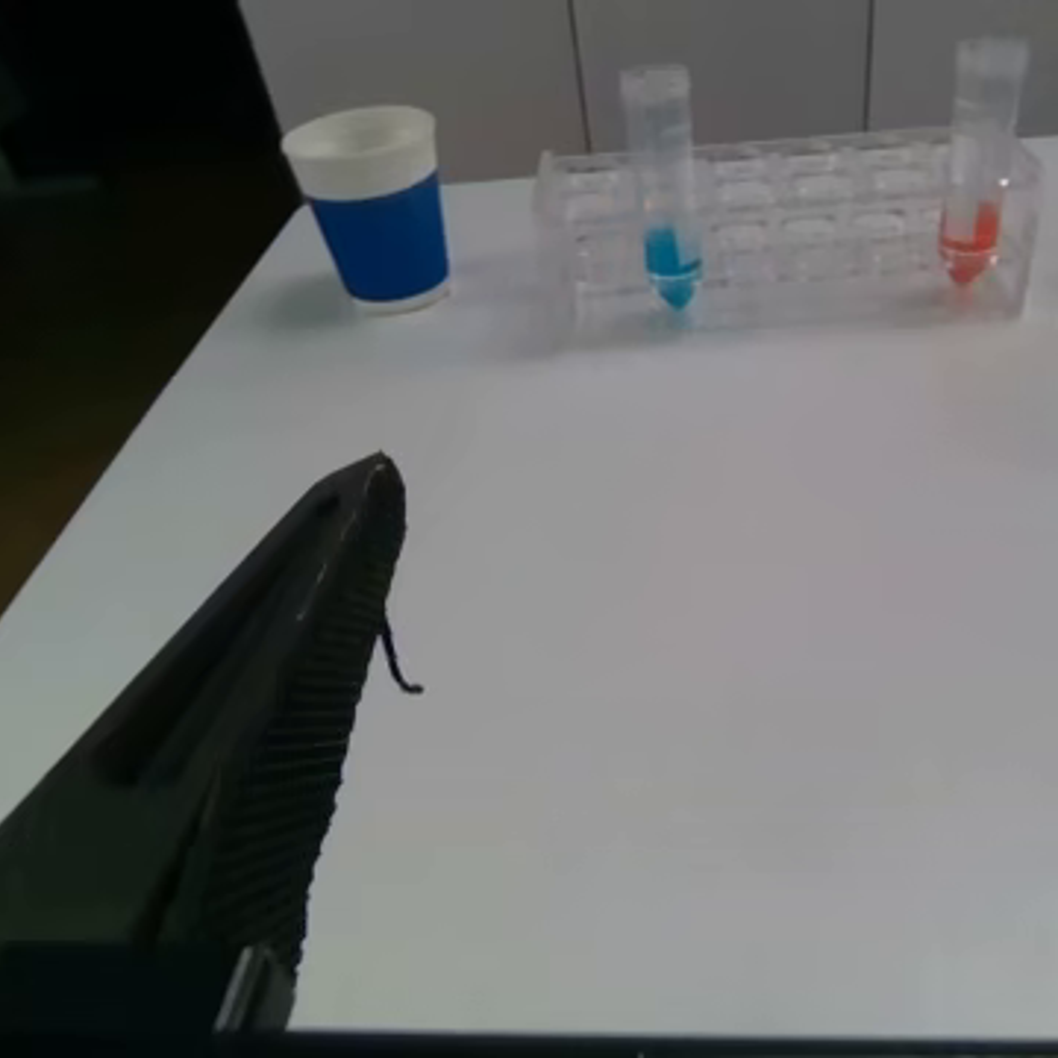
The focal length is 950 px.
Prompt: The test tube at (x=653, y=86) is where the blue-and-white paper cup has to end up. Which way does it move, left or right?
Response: Right.

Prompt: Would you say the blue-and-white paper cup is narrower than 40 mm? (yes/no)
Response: No.

